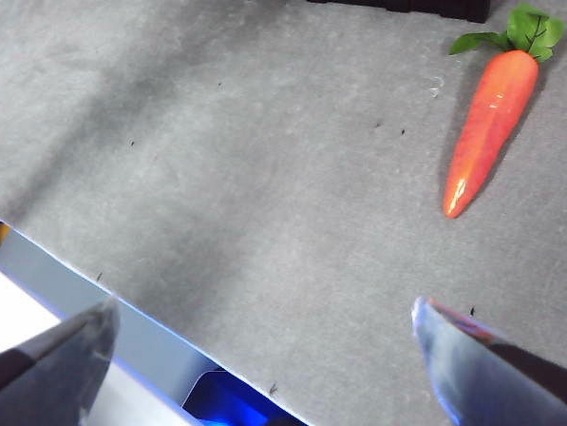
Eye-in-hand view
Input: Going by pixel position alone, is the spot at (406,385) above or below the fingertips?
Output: below
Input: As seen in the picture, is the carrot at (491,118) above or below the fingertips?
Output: above
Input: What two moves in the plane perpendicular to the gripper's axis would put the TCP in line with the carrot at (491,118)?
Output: 16.9 centimetres right, 3.1 centimetres up
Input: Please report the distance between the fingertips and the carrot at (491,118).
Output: 28.0 centimetres
